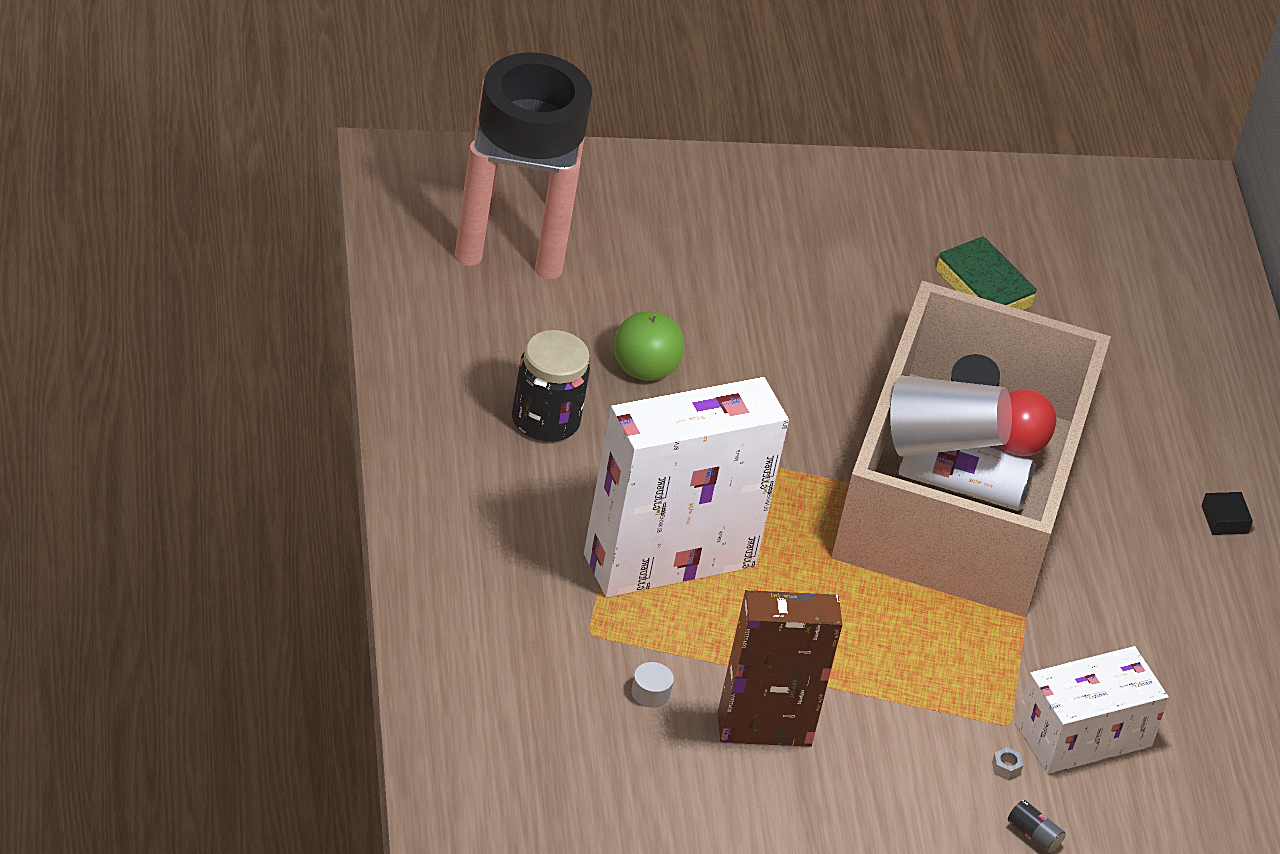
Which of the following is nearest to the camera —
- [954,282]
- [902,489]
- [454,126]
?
[902,489]

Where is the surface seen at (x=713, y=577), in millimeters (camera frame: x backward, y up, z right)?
(-4031, -147, 72)

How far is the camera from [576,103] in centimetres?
419.9

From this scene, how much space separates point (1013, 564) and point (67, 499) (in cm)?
136.2

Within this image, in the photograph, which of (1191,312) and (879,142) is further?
(879,142)

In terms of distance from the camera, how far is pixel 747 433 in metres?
3.896

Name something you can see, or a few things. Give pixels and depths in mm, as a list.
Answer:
- box [779, 668]: 3810 mm
- block [1227, 513]: 4163 mm

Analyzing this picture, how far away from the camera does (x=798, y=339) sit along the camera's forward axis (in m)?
4.290

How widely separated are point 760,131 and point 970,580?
1.600m

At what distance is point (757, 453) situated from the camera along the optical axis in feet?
12.872

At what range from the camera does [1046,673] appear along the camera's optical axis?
3900mm

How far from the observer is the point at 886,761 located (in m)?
3.892

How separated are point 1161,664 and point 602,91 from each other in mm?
1756

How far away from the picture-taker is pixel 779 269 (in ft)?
14.316

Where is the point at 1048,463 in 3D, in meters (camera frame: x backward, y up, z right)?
(-4.205, -0.037, 0.417)

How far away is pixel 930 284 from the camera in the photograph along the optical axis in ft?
13.773

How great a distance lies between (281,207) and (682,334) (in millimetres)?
1220

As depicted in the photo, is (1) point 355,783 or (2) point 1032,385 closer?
(2) point 1032,385
